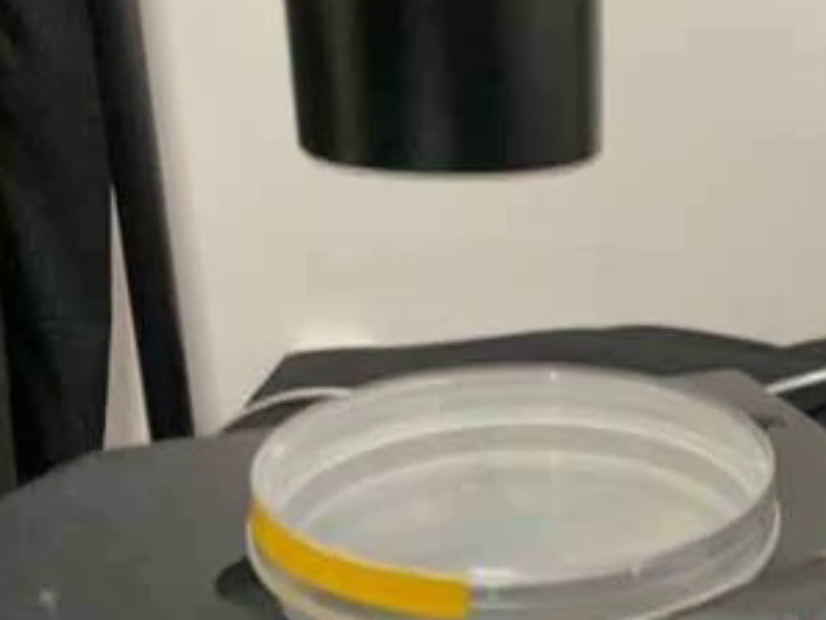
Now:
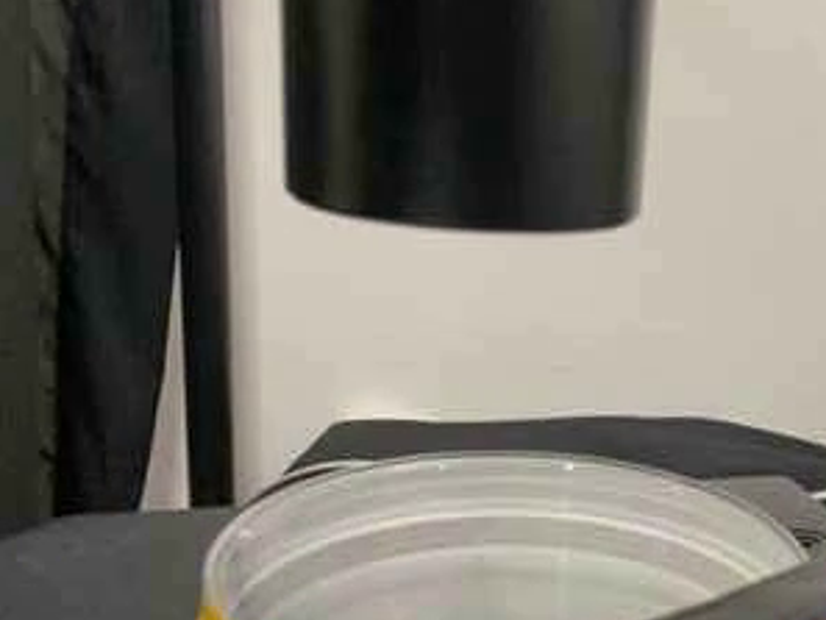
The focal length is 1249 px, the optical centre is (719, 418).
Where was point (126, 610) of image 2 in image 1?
[168, 524]
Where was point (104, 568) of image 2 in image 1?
[140, 490]
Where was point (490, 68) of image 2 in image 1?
[470, 35]
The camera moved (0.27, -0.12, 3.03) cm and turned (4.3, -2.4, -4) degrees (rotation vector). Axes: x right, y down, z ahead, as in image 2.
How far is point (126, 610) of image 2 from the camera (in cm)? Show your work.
Match in image 1: (168, 524)
Lens distortion: small
With the camera's turn undone = (168, 524) rotated by (-4.3, 2.4, 4) degrees = (216, 580)
Shift in x = 216 - 126 = 90 px
Pixels from centre = 216 - 719 = -503 px
Depth = (focal length * move right - pixels from centre * move ahead) / shift = (1249 * 0.27 - (-503) * 3.03) / 90 = (337.23 - (-1524.09)) / 90 = 1861.32 / 90 = 20.7 cm
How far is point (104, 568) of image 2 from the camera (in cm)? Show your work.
Match in image 1: (140, 490)
Lens distortion: small
With the camera's turn undone = (140, 490) rotated by (-4.3, 2.4, 4) degrees = (192, 544)
Shift in x = 192 - 104 = 88 px
Pixels from centre = 192 - 719 = -527 px
Depth = (focal length * move right - pixels from centre * move ahead) / shift = (1249 * 0.27 - (-527) * 3.03) / 88 = (337.23 - (-1596.81)) / 88 = 1934.04 / 88 = 22.0 cm
